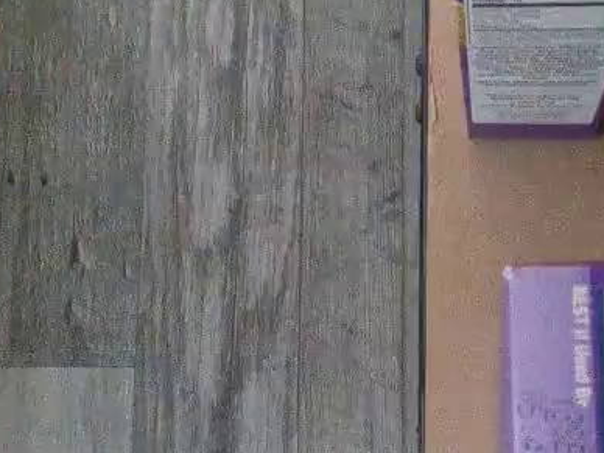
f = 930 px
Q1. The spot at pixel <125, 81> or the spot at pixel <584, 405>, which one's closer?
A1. The spot at pixel <584, 405>

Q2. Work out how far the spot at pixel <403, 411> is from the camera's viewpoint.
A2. 409 millimetres

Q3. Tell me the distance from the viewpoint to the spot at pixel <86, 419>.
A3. 435 millimetres

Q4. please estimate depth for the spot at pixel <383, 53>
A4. 438 millimetres

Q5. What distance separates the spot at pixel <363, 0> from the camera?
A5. 444 millimetres

